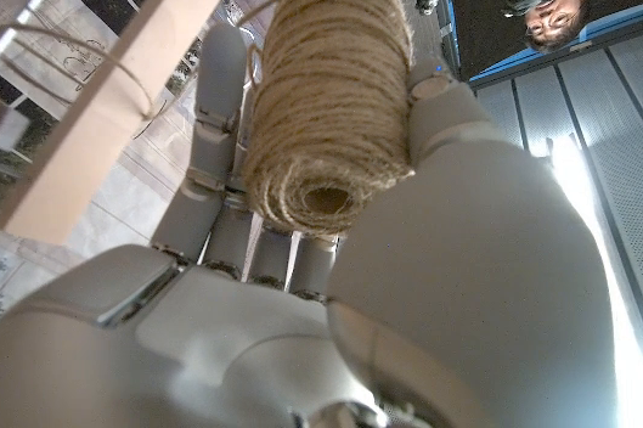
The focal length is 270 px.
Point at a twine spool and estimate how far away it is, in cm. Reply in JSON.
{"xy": [327, 150], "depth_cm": 7.9}
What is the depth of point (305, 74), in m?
0.09
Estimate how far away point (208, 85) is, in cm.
9.0
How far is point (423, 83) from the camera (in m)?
0.09
